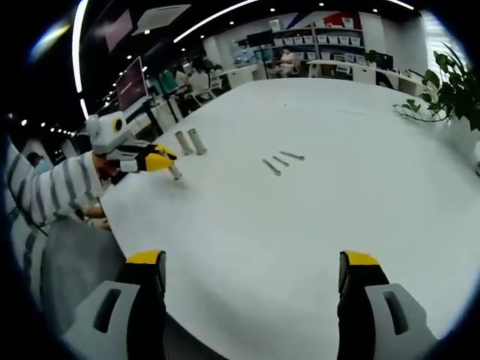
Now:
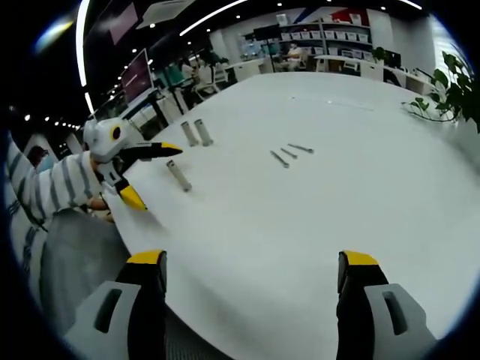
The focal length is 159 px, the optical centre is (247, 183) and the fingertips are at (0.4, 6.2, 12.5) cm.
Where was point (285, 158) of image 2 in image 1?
[277, 166]
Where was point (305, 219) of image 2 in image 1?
[299, 224]
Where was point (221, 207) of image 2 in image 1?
[216, 214]
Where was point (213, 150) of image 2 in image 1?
[207, 159]
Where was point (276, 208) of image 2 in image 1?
[269, 214]
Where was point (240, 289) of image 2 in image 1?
[238, 293]
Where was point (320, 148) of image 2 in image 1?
[312, 155]
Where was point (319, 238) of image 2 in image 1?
[314, 242]
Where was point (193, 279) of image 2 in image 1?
[191, 284]
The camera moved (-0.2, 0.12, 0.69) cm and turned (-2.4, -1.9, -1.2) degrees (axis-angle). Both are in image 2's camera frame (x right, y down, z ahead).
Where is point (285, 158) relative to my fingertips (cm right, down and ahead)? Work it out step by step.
Match in image 1: (277, 166)
Lens distortion: small
With the camera's turn undone = (277, 166) rotated by (2.4, 1.9, 1.2) degrees = (283, 160)
Shift in x = 283 - 285 = -2 px, too small to triangulate
Estimated depth: about 25.6 cm
Right of the camera: about 6.3 cm
Down from the camera: about -4.1 cm
Offset = (right, down, depth) - fingertips = (6.3, -4.1, 25.6) - (0.4, 6.2, 12.5) = (5.9, -10.3, 13.1) cm
Between the fingers? no
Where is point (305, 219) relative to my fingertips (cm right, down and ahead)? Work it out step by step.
Match in image 1: (299, 224)
Lens distortion: small
With the camera's turn undone = (299, 224) rotated by (2.4, 1.9, 1.2) degrees = (304, 219)
Shift in x = 304 - 305 = -1 px, too small to triangulate
Estimated depth: about 17.4 cm
Right of the camera: about 6.8 cm
Down from the camera: about 4.2 cm
Offset = (right, down, depth) - fingertips = (6.8, 4.2, 17.4) - (0.4, 6.2, 12.5) = (6.4, -2.0, 4.9) cm
Between the fingers? no
